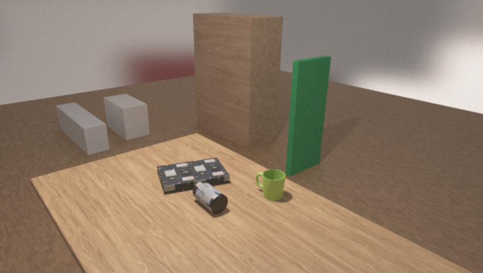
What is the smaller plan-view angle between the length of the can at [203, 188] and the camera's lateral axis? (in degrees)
52 degrees
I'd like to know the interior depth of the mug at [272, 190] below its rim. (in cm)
8 cm
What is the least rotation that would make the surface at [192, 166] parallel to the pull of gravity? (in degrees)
90 degrees
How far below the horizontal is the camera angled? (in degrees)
22 degrees
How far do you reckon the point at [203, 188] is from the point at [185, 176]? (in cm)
16 cm
